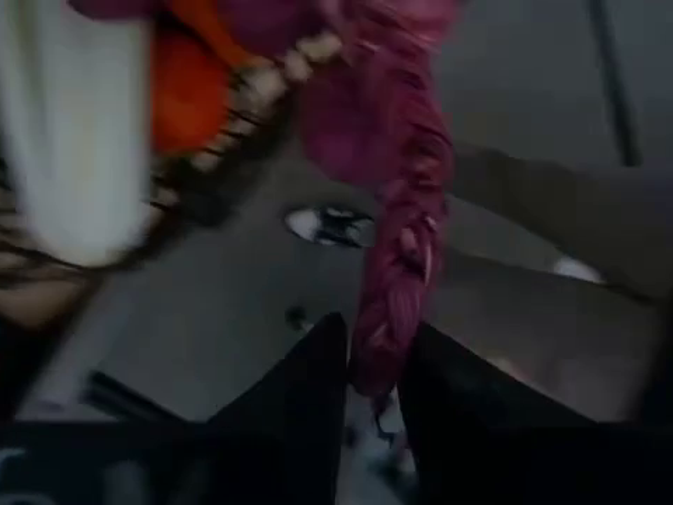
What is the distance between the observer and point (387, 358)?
8.8 centimetres

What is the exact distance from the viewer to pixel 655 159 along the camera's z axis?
2.15 metres

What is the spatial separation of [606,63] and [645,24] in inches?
8.75

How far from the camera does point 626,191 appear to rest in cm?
48.2

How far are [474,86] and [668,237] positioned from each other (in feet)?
4.09

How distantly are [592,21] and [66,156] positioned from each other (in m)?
1.98

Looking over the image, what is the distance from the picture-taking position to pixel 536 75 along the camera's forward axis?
1.65 metres

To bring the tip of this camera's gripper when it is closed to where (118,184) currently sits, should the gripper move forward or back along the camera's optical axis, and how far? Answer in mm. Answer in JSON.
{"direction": "forward", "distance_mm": 111}

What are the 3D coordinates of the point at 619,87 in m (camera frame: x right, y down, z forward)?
(1.157, -0.675, 1.860)

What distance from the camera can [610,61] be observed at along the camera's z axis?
1783 mm

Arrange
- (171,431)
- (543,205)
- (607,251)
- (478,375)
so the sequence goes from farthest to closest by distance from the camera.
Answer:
(543,205) > (607,251) > (478,375) > (171,431)

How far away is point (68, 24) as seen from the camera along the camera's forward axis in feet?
0.60

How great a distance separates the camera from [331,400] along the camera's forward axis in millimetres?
68

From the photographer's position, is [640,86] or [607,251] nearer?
[607,251]

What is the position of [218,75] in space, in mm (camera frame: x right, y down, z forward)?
(-69, -103, 265)

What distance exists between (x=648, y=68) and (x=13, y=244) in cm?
232.2

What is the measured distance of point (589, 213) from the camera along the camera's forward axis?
51.7 centimetres

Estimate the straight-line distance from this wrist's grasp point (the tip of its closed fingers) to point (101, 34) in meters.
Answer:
0.17

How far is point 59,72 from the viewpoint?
0.619 ft

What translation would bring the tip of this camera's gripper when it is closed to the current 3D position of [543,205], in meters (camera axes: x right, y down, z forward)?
(0.254, -0.080, 0.470)

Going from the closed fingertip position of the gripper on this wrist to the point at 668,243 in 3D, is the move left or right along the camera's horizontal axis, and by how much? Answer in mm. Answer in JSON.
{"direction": "right", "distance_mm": 312}

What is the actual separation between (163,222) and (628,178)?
0.47 metres

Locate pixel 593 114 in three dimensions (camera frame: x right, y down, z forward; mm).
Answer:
(1049, -562, 1852)

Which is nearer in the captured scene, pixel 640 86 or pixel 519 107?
pixel 519 107

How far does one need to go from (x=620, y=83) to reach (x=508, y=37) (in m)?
0.66

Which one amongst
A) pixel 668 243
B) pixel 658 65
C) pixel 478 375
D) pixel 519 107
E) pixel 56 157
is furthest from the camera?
pixel 658 65

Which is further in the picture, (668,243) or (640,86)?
(640,86)
